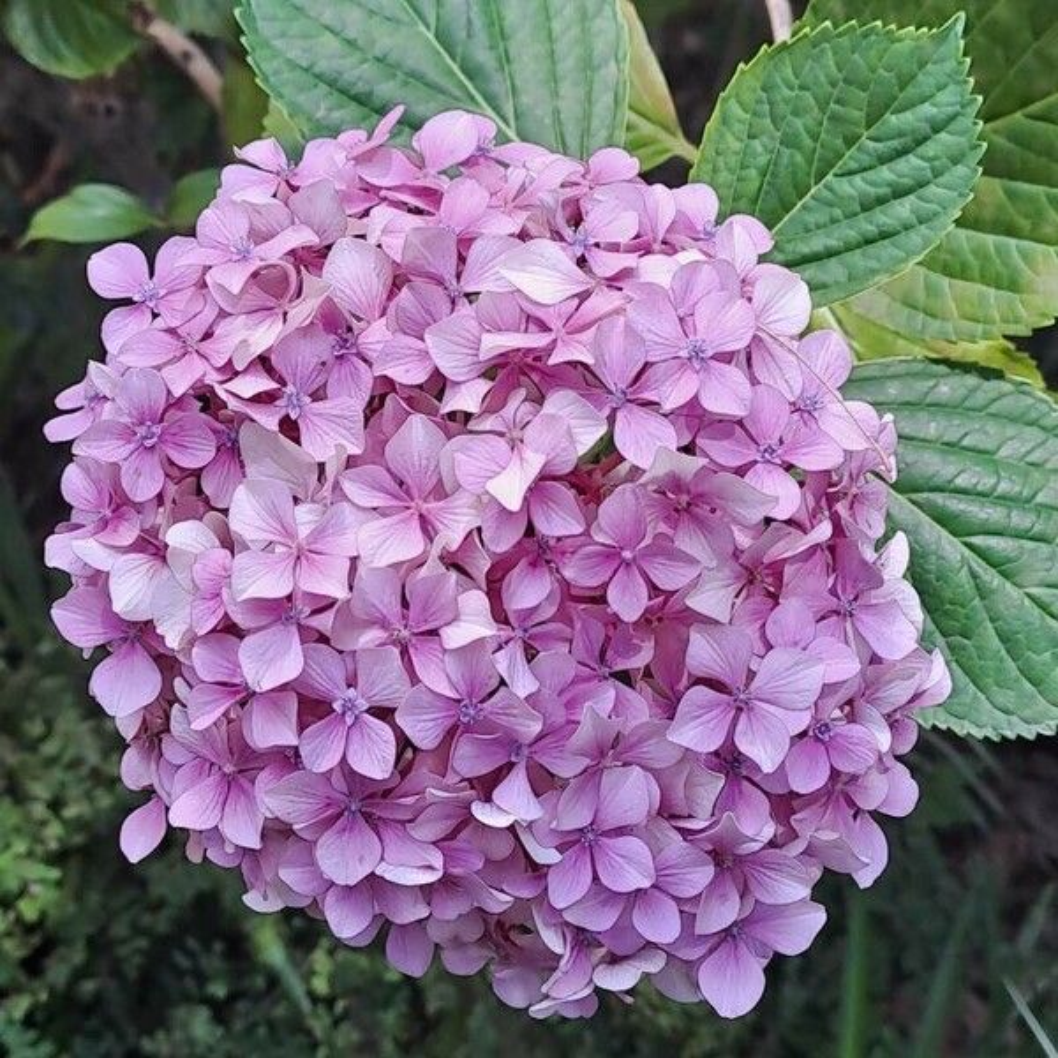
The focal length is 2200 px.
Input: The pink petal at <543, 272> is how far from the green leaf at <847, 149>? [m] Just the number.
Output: 0.102
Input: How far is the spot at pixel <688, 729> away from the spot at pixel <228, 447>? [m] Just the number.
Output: 0.105
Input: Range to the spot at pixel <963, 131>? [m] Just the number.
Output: 0.473
